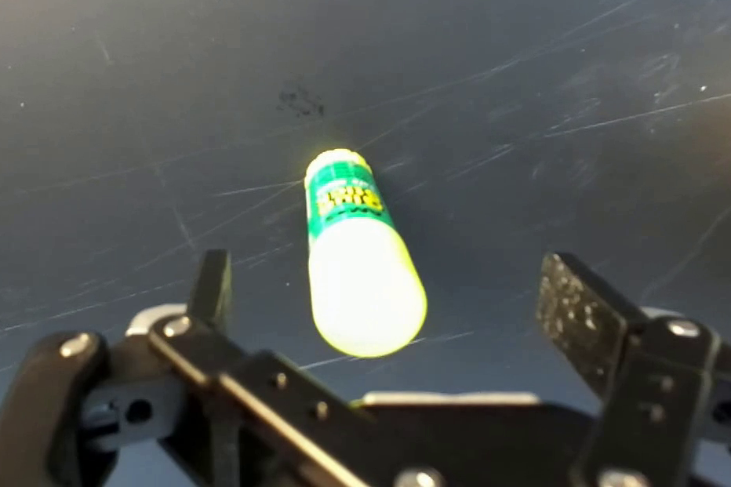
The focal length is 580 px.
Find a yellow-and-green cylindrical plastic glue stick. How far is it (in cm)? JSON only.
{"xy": [369, 299], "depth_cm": 15.0}
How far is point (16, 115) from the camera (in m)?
0.252
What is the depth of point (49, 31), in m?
0.239
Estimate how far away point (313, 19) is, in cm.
23.5
